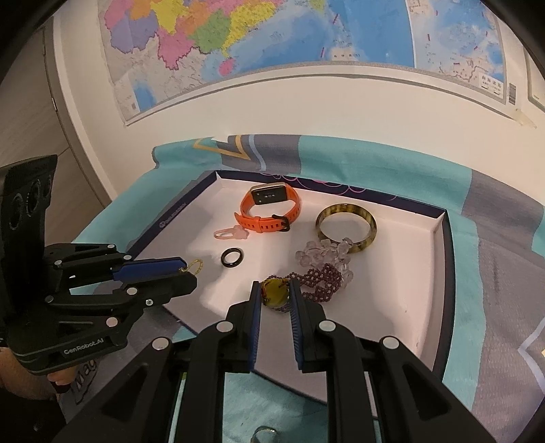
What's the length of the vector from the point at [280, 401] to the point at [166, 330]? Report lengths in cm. 11.6cm
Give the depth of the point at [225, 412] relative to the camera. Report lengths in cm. 10.4cm
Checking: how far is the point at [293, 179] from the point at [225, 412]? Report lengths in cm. 23.3cm
